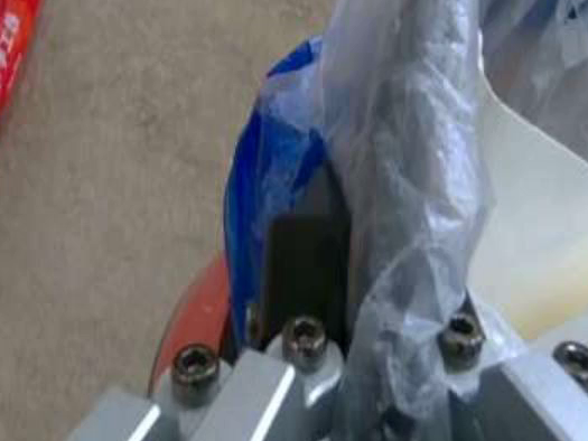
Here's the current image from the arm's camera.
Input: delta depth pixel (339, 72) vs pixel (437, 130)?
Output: 28 millimetres.
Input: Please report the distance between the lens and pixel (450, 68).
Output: 97 millimetres.
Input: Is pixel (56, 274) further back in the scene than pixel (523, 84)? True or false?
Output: True.
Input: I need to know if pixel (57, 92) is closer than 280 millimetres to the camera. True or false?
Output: False.
